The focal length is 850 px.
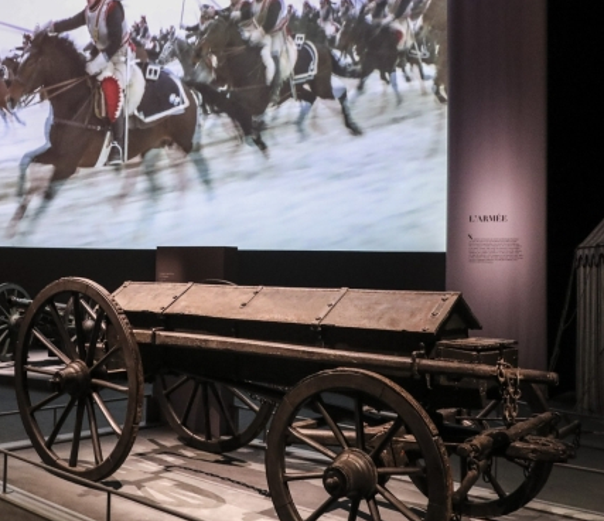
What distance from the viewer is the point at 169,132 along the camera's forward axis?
960 cm

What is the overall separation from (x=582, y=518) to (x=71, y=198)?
7632 millimetres

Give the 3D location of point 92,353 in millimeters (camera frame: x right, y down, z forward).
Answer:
(-1107, 490, 4450)

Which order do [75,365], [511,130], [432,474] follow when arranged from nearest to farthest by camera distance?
[432,474]
[75,365]
[511,130]

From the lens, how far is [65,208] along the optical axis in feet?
34.0

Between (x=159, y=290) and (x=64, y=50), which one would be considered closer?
(x=159, y=290)

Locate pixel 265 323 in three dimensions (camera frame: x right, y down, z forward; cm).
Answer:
(-17, 29, 394)

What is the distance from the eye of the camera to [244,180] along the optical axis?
898 cm

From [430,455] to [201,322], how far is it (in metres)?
1.58

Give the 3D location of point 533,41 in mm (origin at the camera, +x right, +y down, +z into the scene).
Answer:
(2097, -1980, 7742)

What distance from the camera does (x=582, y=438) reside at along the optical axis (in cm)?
661

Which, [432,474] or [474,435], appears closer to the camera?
[432,474]

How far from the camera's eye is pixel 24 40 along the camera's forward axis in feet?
35.8

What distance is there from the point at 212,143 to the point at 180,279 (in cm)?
360

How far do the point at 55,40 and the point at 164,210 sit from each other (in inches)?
117

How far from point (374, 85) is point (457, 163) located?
1206mm

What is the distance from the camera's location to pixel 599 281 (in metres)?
7.16

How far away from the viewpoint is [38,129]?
35.2 ft

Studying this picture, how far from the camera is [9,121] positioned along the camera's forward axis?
11004 mm

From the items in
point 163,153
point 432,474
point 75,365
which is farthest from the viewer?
point 163,153

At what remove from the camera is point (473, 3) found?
7.98m

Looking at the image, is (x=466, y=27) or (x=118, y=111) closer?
(x=466, y=27)

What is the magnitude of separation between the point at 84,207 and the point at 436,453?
7.93 metres
